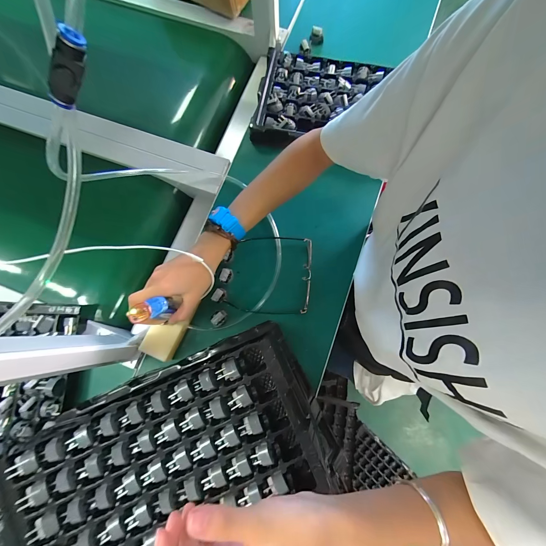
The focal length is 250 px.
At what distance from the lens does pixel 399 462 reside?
1.00m

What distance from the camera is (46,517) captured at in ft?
0.99

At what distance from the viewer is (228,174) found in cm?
50.0

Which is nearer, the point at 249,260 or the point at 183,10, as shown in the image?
the point at 249,260

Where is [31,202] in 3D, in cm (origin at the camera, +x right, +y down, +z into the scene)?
(-52.2, -15.3, 57.2)

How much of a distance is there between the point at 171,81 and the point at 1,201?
481 millimetres

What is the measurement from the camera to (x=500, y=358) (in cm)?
18.6

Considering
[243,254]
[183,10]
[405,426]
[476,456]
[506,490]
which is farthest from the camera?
[405,426]

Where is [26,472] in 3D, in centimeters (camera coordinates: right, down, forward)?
(-28.7, 23.4, 30.2)

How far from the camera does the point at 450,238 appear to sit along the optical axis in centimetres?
21.8

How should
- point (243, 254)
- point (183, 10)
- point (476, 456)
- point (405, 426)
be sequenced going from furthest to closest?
point (405, 426), point (183, 10), point (243, 254), point (476, 456)

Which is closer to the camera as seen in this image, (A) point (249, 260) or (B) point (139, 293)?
(B) point (139, 293)

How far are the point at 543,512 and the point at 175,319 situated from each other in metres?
0.43

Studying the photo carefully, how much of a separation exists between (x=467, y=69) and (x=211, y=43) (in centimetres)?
61.1

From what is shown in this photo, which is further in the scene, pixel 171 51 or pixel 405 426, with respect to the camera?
pixel 405 426

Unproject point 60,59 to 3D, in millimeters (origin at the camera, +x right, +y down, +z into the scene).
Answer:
(-132, -133, 164)

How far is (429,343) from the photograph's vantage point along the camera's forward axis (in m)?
0.24

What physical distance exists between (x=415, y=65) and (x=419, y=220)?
0.453 feet

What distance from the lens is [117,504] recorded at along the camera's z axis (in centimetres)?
30.4

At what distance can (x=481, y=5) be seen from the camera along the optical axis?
0.571 feet

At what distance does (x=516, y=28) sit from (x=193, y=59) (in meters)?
0.67

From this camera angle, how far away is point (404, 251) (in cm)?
28.0

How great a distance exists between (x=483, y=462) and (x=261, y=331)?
31.8cm
